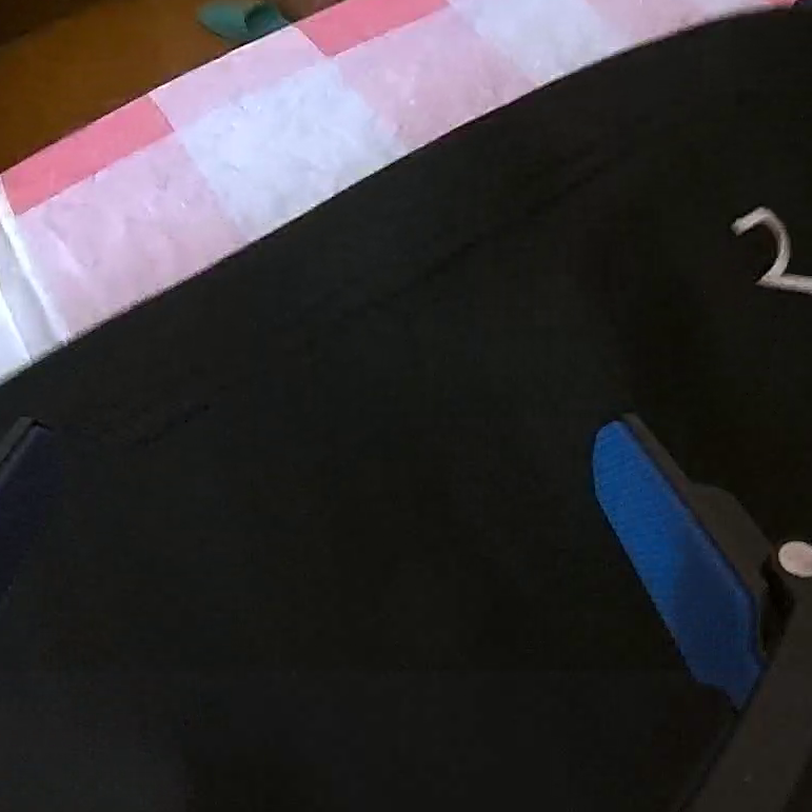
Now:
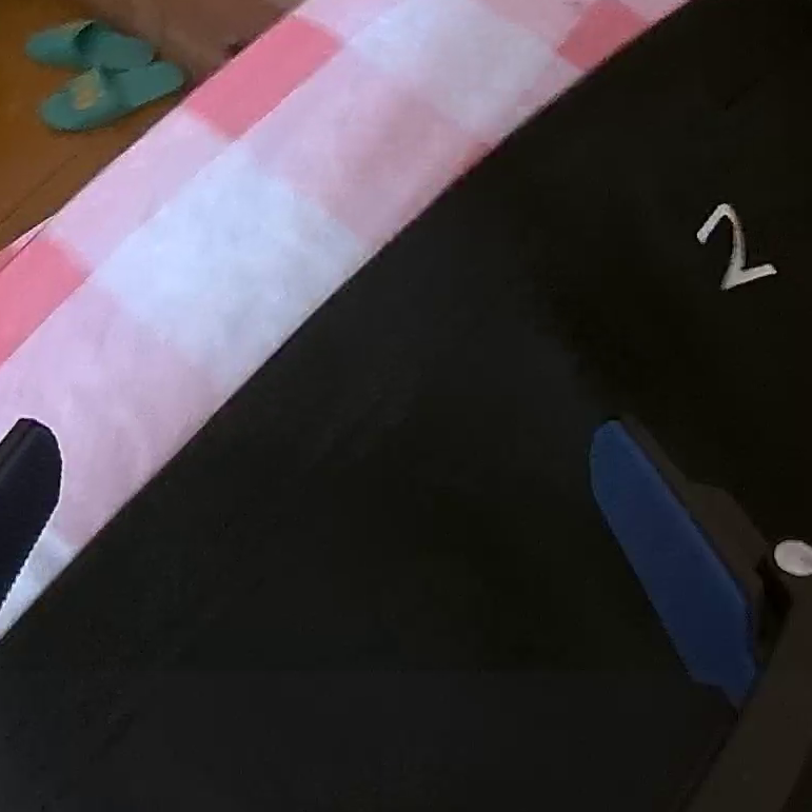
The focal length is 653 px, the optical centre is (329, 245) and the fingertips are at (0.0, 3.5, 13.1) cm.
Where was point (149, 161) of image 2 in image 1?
[250, 60]
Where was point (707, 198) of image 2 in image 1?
[751, 200]
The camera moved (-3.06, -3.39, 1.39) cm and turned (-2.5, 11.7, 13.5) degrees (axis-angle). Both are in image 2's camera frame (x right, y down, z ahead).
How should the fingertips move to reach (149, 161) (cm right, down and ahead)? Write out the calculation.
In image 1: (250, 60)
Lens distortion: small
With the camera's turn undone = (250, 60) rotated by (2.5, -11.7, -13.5) degrees = (60, 60)
Disparity in y = 60 − 161 = -101 px
Pixels from centre = 60 − 245 = -185 px
Depth = (focal length × move down − pixels from centre × move ahead) / disparity = (653 × (-3.39) − (-185) × 1.39) / (-101) = (-2213.67 − (-257.15)) / (-101) = -1956.52 / (-101) = 19.4 cm
Right of the camera ≈ -5.5 cm
Down from the camera ≈ -2.5 cm
From the fingertips = (right, down, depth) − fingertips = (-5.5, -2.5, 19.4) − (0.0, 3.5, 13.1) = (-5.5, -6.0, 6.3) cm
Between the fingers? no
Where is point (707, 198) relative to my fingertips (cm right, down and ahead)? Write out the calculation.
In image 1: (751, 200)
Lens distortion: too large to triangulate
Depth ≈ 19.0 cm
Right of the camera ≈ 12.5 cm
Down from the camera ≈ -1.5 cm
From the fingertips = (right, down, depth) − fingertips = (12.5, -1.5, 19.0) − (0.0, 3.5, 13.1) = (12.5, -5.0, 5.9) cm
Between the fingers? no
